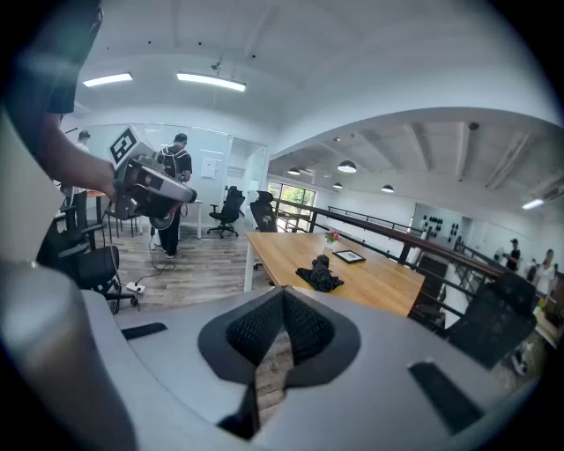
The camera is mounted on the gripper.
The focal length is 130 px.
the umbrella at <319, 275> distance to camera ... 0.48 meters
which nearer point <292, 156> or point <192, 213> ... point <192, 213>
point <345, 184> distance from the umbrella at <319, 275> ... 7.40 meters
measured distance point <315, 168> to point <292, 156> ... 1.31 meters
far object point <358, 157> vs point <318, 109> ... point <358, 157>
